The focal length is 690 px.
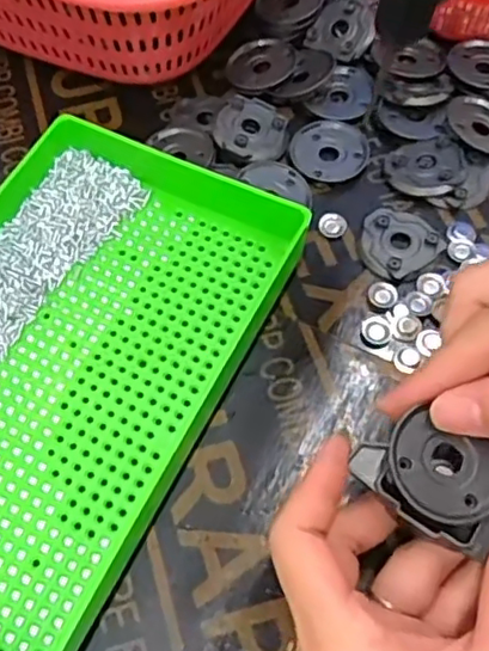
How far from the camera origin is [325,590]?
226mm

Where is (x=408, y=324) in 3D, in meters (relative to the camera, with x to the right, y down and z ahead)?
(0.079, -0.001, 0.347)

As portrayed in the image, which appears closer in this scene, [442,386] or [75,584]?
[442,386]

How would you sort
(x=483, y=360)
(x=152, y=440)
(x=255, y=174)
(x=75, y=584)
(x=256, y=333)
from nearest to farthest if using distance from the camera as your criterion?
1. (x=483, y=360)
2. (x=75, y=584)
3. (x=152, y=440)
4. (x=256, y=333)
5. (x=255, y=174)

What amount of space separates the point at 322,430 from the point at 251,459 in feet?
0.116

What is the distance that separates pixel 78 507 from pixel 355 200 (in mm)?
216

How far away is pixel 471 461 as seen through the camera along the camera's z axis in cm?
25.5

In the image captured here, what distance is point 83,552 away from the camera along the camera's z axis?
28.7 centimetres

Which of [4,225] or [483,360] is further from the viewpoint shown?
[4,225]

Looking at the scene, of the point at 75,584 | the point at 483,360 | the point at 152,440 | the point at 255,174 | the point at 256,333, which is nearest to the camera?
the point at 483,360

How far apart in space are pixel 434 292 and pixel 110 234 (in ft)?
0.549

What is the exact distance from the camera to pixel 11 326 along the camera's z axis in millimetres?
329

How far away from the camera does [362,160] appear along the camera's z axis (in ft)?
1.273

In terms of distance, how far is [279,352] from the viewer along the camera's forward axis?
341 millimetres

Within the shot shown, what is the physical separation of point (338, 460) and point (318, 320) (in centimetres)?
10.8

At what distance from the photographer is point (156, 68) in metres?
0.391

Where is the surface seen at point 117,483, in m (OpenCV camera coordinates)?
(-0.056, 0.069, 0.300)

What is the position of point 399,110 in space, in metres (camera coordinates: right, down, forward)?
(0.088, -0.124, 0.403)

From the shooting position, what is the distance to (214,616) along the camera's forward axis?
0.288 metres

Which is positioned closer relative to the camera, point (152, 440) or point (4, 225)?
point (152, 440)

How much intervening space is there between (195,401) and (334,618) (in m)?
0.124

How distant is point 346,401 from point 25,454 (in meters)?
0.150

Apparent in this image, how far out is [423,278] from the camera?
358 mm
